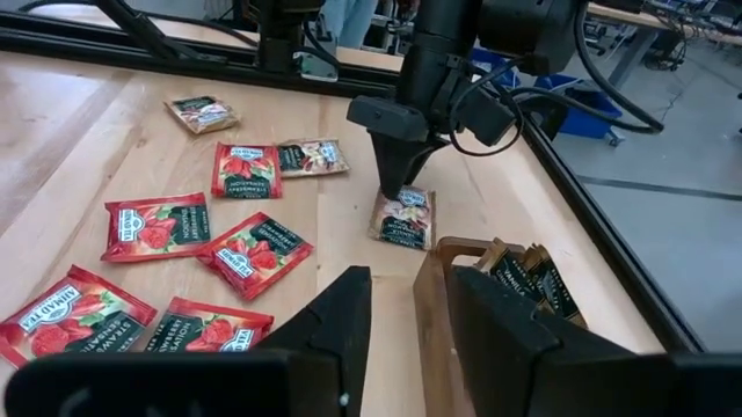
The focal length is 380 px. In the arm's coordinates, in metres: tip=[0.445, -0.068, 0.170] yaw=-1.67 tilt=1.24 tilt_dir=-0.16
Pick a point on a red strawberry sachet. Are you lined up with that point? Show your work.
Red strawberry sachet: at (202, 328)
Going straight down, the gripper lands: below the image
Error right in the image ≈ -0.100 m
Error up in the image ≈ 0.069 m
Image right, in the arm's axes = (cos(yaw), sin(yaw)) = (cos(-1.67), sin(-1.67)) = (-0.099, -0.995)
Image up, in the arm's axes = (-sin(yaw), cos(yaw)) = (0.995, -0.099)
Move = error right · image right + error up · image up = -0.100 · (-0.099, -0.995) + 0.069 · (0.995, -0.099) = (0.079, 0.093) m
New position = tip + move = (0.445, -0.068) + (0.079, 0.093) = (0.524, 0.025) m
Distance to move = √(0.079² + 0.093²) = 0.122 m
Lined up (within 0.02 m)? 0.122 ≥ 0.02, so no
